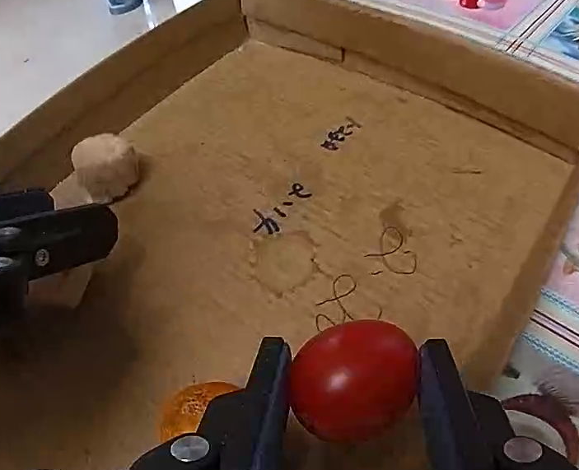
- Tell me how far into the scene the spot at pixel (x=147, y=84) sits, measured from the camera.
- about 247 millimeters
- Which sits in front relative to the camera, the spot at pixel (x=127, y=269) or the spot at pixel (x=338, y=367)?
- the spot at pixel (x=338, y=367)
- What's the depth to the spot at pixel (x=441, y=43)?
- about 204 millimeters
- The spot at pixel (x=494, y=110) — depth?
- about 207 millimeters
- farther from camera: the spot at pixel (x=99, y=393) than the spot at pixel (x=548, y=415)?
- yes
